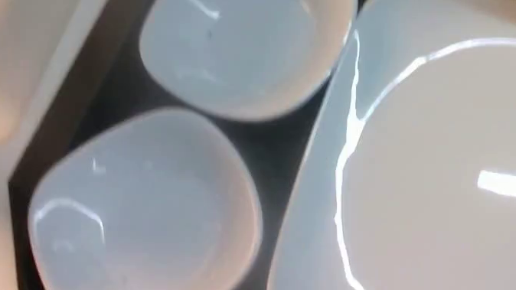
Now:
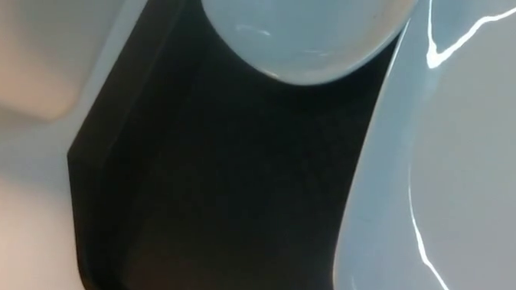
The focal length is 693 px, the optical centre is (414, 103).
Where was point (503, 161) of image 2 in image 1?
[428, 190]
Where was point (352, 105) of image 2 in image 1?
[289, 136]
